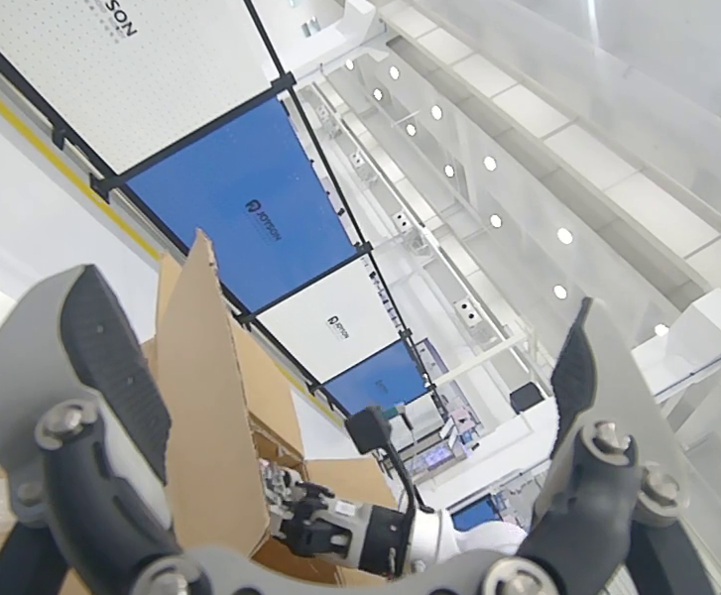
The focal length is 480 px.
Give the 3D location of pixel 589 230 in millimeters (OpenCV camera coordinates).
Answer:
(3060, -897, 6349)

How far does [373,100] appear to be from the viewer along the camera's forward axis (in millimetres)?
8629

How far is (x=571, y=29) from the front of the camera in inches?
221.46

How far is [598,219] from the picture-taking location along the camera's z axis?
6.33 m

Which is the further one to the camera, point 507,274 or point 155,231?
point 507,274

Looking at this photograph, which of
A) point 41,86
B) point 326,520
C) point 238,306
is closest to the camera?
point 326,520

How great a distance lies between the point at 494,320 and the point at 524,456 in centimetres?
225.4

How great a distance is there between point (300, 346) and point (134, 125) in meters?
2.23

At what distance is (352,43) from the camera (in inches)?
301.31

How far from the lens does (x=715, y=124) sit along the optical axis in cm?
487.2

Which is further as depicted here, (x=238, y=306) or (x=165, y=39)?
(x=238, y=306)

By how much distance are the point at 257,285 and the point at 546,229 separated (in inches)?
204.73

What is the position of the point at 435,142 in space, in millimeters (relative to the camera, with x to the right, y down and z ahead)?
(1321, -2714, 8199)

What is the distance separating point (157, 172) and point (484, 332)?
6.04 meters

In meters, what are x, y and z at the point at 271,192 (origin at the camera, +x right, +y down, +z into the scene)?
(-0.542, -0.643, 2.861)

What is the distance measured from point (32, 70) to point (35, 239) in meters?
0.83

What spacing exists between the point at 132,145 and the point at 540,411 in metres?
5.79

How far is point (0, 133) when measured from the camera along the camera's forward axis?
1.82 metres

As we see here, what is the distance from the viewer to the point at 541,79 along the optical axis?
6.50 metres

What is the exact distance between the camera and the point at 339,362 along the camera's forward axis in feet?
14.26

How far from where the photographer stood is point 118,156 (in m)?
2.36

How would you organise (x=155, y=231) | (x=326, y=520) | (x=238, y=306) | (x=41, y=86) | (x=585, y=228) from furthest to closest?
(x=585, y=228) → (x=238, y=306) → (x=155, y=231) → (x=41, y=86) → (x=326, y=520)
